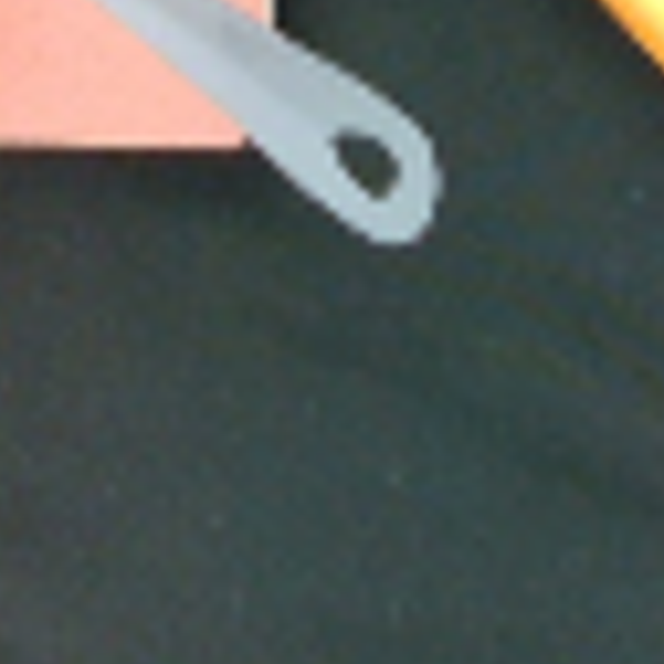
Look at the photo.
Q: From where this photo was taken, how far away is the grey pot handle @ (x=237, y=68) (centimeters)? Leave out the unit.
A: 22.6
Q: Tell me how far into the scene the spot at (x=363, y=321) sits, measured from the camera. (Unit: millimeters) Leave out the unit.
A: 336
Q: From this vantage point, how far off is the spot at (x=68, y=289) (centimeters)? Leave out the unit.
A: 33.9
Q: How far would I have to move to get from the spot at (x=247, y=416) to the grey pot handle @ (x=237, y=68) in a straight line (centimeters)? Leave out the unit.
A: 13.1
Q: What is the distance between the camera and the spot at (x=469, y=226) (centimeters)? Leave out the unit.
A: 32.6
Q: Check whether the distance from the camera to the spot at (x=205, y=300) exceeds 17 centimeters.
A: yes
